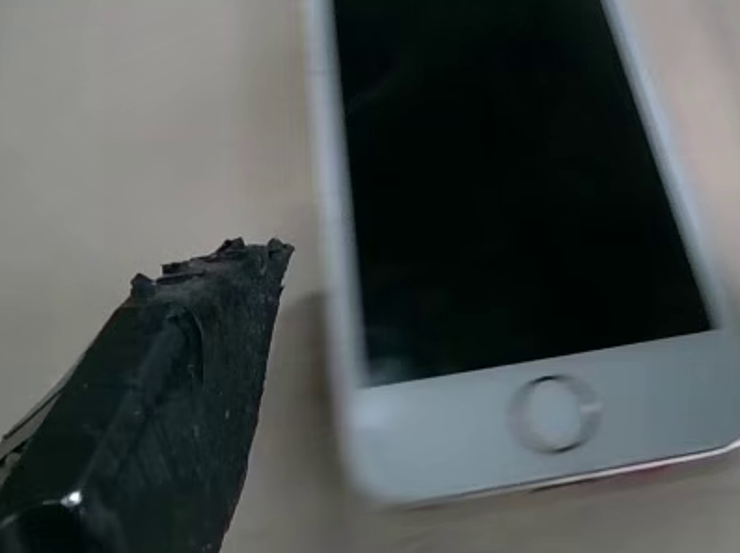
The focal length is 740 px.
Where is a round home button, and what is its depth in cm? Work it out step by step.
Location: (554, 410)
Edge pixels: (509, 414), (599, 414)
Apparent span = 599 - 509 = 90 px
True span ≈ 1.2 cm
Distance = focal length * true span / apparent span = 740 * 1.2 / 90 = 9.9 cm
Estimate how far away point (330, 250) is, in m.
0.108
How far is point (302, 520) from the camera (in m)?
0.095
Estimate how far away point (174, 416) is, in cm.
6.6
